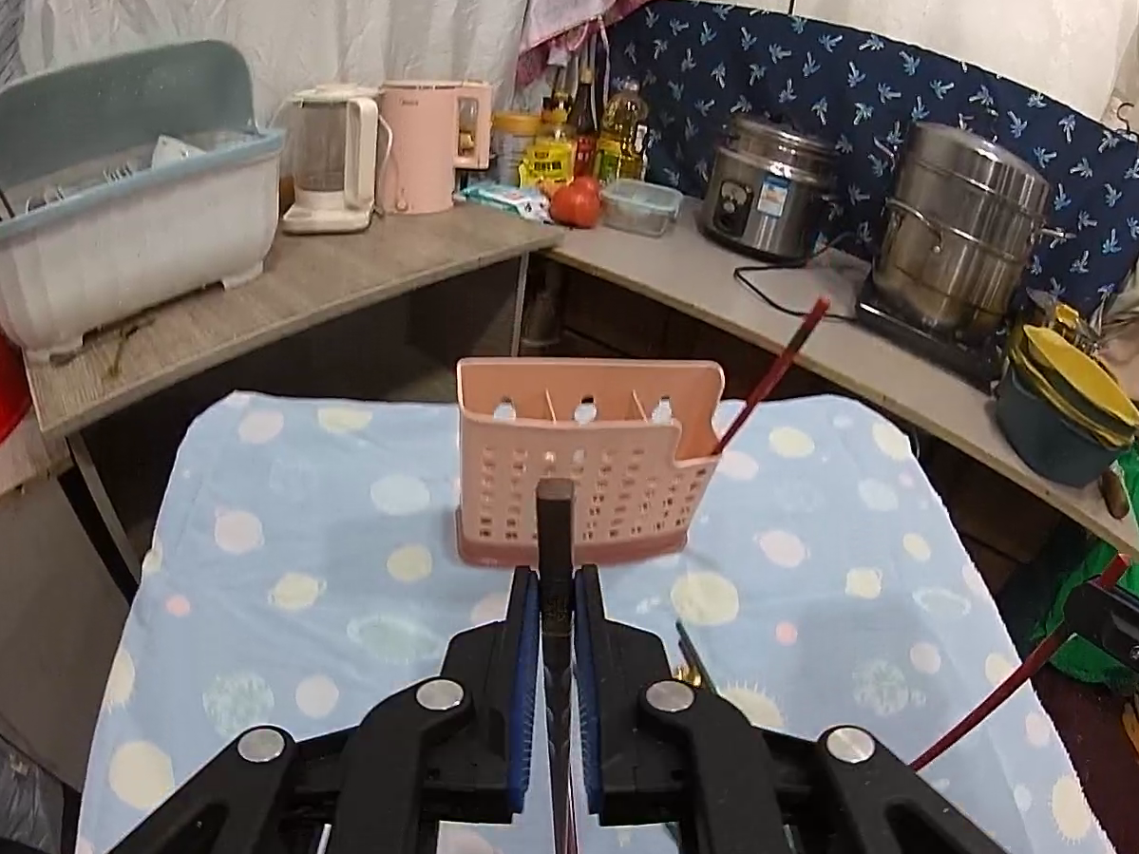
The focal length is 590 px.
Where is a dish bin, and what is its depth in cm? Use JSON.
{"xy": [620, 427], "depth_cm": 35.6}
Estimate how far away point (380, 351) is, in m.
1.199
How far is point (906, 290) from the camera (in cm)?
81.6
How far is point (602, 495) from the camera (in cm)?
40.0
